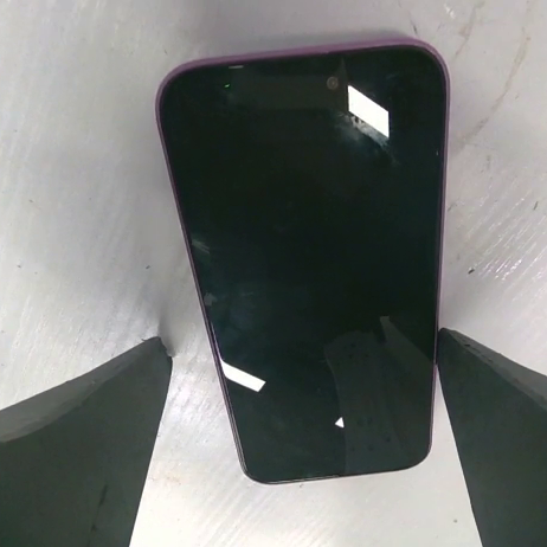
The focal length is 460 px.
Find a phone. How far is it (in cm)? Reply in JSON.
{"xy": [306, 156], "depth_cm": 11.8}
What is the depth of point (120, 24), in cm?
10.9
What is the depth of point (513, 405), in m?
0.095
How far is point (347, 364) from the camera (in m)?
0.149
